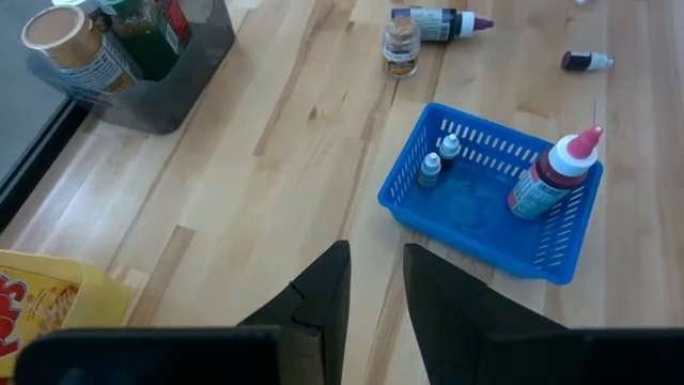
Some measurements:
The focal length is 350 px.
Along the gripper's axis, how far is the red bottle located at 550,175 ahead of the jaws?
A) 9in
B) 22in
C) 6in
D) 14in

C

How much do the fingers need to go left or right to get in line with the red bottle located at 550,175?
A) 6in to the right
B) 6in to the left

A

